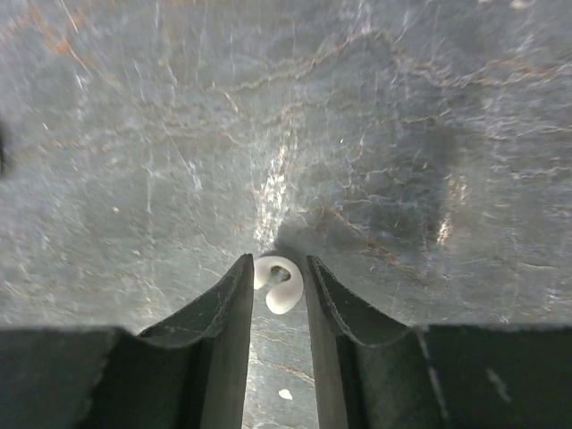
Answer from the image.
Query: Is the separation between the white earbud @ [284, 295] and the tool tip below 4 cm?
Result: yep
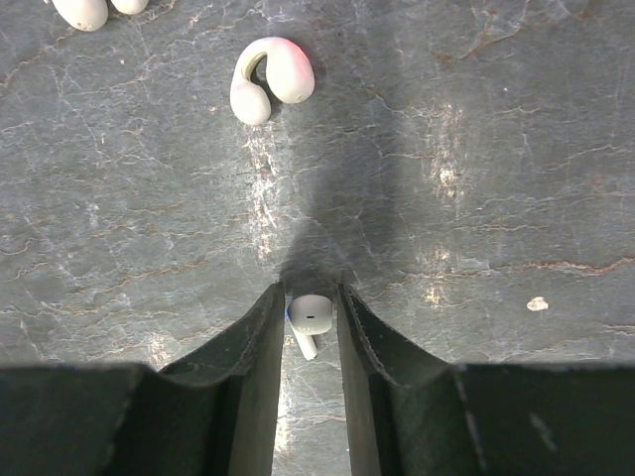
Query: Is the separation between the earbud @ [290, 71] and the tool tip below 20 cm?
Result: yep
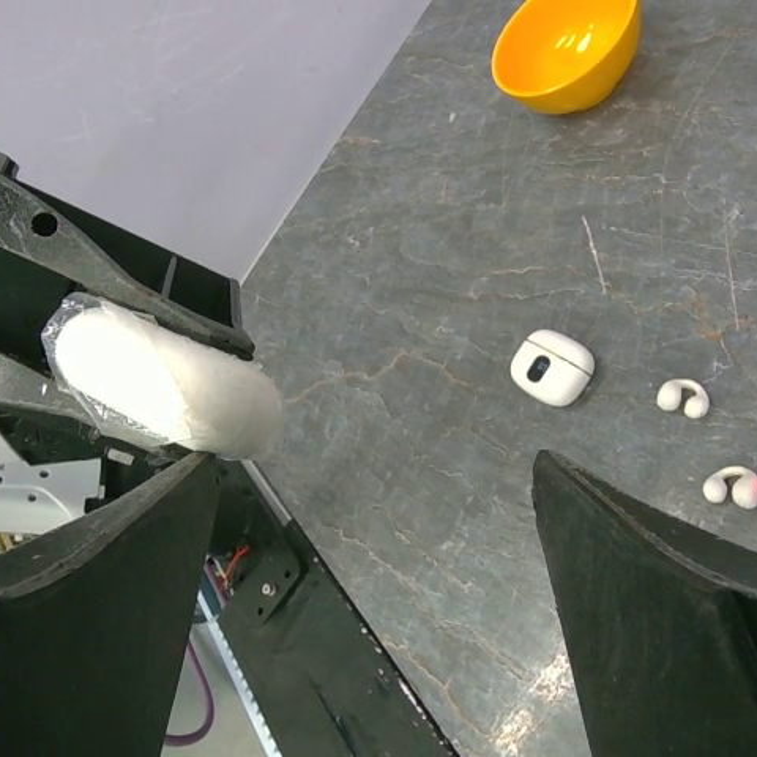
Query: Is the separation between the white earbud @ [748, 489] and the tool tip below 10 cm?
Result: nope
